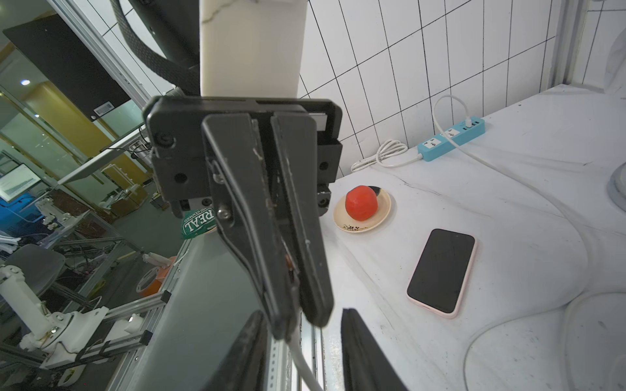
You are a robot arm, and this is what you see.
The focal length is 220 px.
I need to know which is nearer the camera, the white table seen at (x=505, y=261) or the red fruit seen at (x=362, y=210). The white table.
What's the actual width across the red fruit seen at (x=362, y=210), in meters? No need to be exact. I'd say 0.08 meters.
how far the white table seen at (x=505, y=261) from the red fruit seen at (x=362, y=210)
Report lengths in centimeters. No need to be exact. 27 centimeters
